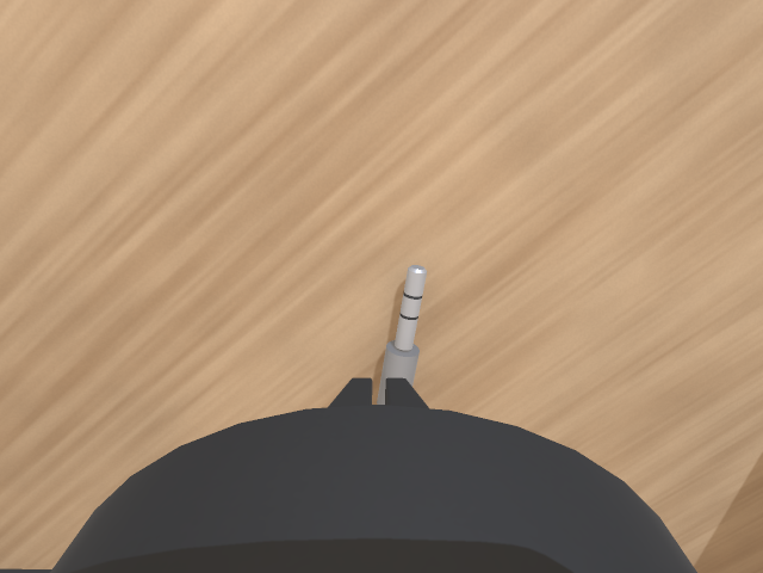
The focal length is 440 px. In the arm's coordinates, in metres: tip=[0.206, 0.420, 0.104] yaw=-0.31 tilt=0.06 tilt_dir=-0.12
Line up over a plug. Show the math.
Plug: pixel (403, 346)
Where the gripper would land: (372, 322)
Error right in the picture ≈ 0.010 m
Error up in the picture ≈ -0.005 m
Picture right, in the arm's axes = (cos(yaw), sin(yaw)) = (cos(-0.31), sin(-0.31)) = (0.952, -0.305)
Picture up, in the arm's axes = (-sin(yaw), cos(yaw)) = (0.305, 0.952)
Move = error right × picture right + error up × picture up = 0.010 × (0.952, -0.305) + (-0.005) × (0.305, 0.952) = (0.008, -0.008) m
Target = tip + move = (0.206, 0.420) + (0.008, -0.008) = (0.214, 0.412) m
Distance to move = √(0.008² + (-0.008)²) = 0.011 m
Lined up to begin with (within 0.02 m)? 0.011 < 0.02, so yes
